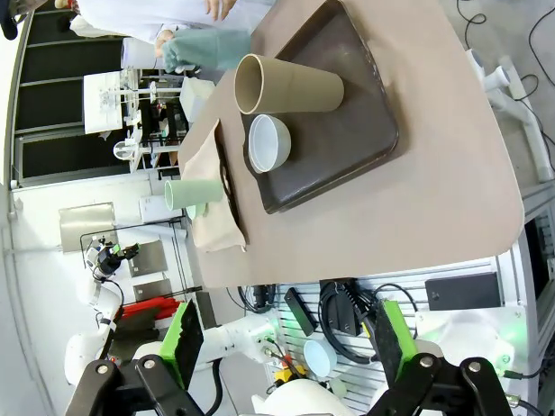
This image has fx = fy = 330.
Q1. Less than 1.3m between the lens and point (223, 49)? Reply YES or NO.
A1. YES

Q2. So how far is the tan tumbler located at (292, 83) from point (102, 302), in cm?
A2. ~104.2cm

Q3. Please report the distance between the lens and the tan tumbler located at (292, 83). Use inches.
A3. ~17.0in

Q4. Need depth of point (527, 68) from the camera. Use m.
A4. ~0.858m

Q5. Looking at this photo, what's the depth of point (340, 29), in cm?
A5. ~48.5cm

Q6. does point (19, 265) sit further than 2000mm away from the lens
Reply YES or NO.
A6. YES

